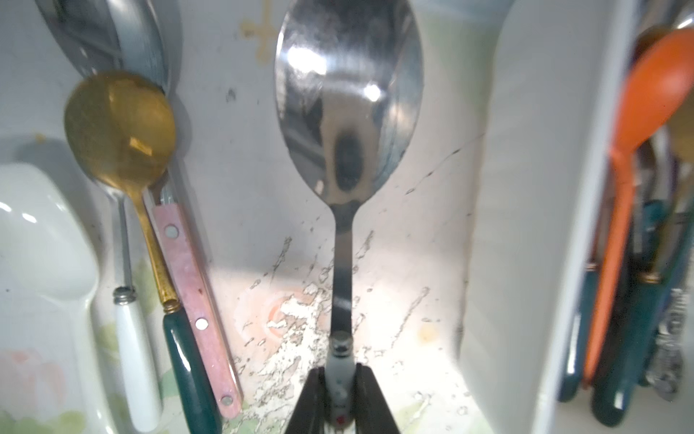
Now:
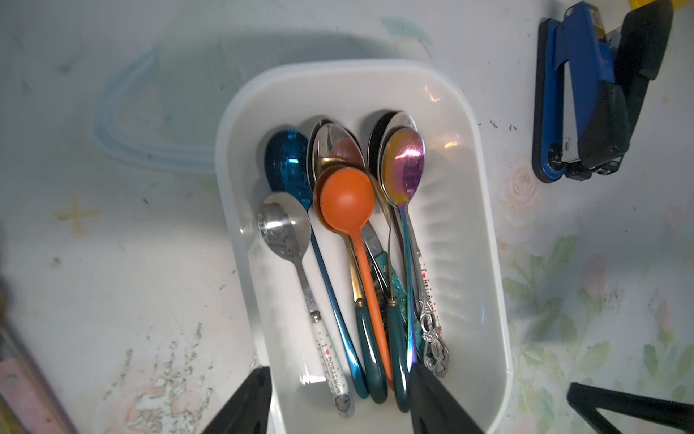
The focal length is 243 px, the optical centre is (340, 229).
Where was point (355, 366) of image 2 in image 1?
hidden
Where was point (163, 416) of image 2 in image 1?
[306, 329]
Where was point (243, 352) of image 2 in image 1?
[410, 283]
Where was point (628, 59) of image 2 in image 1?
out of view
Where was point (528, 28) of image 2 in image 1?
out of view
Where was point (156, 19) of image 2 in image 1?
out of view
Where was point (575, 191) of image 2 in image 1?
out of view
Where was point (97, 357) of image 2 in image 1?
[252, 235]
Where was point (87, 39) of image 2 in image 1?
out of view
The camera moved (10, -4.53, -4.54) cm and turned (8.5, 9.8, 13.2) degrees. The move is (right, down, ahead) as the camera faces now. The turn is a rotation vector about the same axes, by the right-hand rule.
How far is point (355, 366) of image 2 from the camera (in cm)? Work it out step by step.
Match in image 1: hidden, so can't triangulate
Estimated depth ≈ 20.5 cm
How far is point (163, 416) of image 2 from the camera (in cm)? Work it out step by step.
Match in image 1: (306, 329)
Lens distortion: small, but non-square pixels can throw off triangulation
Estimated depth ≈ 17.4 cm
